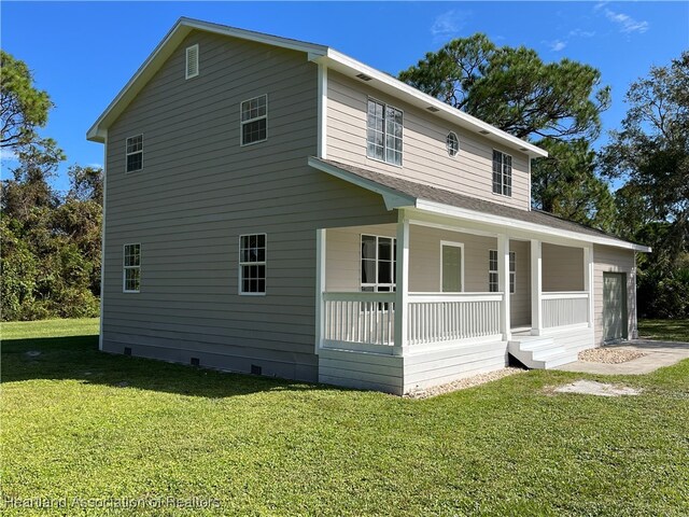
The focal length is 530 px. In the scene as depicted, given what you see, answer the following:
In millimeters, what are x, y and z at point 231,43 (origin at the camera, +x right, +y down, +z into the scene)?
(-2292, -4375, 10891)

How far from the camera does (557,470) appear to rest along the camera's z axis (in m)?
4.68

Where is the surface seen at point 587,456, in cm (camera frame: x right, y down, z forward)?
(229, 187, 505)

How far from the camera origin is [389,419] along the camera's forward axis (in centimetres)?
640

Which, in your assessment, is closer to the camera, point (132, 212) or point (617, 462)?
point (617, 462)

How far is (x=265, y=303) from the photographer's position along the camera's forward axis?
991cm

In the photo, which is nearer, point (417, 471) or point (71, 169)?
point (417, 471)

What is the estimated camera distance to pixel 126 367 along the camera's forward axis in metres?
10.8

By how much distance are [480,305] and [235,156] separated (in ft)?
18.4

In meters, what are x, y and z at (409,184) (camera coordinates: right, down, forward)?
(1.21, -1.37, 9.91)

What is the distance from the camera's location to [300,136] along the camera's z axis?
375 inches

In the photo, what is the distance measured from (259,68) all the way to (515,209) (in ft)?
24.2

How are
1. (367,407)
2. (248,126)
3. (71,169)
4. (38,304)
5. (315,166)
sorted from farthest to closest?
1. (71,169)
2. (38,304)
3. (248,126)
4. (315,166)
5. (367,407)

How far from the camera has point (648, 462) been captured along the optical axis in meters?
4.88

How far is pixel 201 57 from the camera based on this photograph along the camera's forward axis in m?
11.5

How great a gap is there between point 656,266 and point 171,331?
60.1 ft

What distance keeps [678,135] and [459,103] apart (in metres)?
9.08

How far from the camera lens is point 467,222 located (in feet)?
31.8

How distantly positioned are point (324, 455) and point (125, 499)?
179 cm

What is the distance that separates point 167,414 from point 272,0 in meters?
8.74

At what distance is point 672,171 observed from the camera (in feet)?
59.1

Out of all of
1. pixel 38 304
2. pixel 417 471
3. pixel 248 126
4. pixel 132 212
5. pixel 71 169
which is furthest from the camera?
pixel 71 169

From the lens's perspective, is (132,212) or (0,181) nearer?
(132,212)
